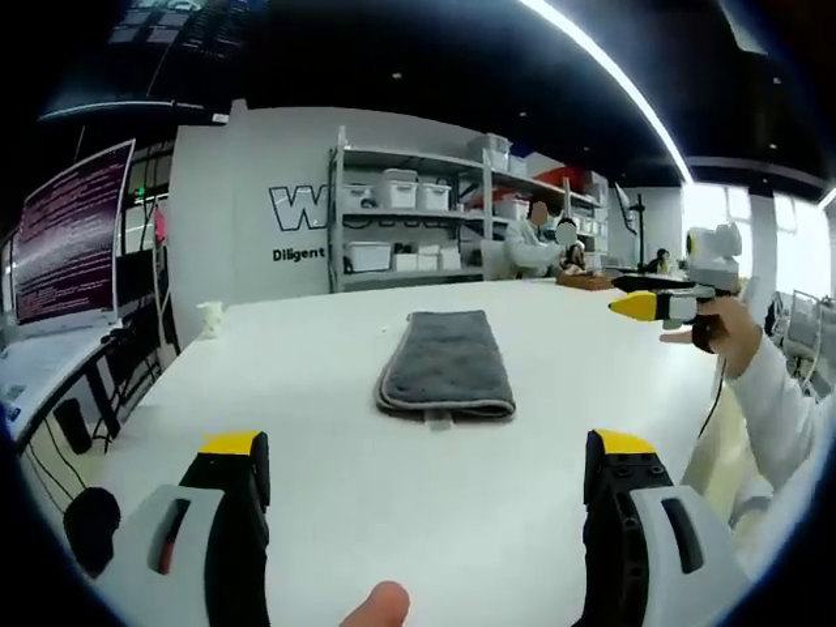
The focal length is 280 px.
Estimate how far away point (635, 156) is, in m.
3.105
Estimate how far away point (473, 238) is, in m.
3.373
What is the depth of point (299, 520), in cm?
15.1
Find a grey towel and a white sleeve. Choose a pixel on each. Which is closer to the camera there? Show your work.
Grey towel: pixel (446, 371), depth ≈ 35.9 cm
White sleeve: pixel (527, 255), depth ≈ 161.2 cm
Depths: 35.9 < 161.2
Closer: grey towel
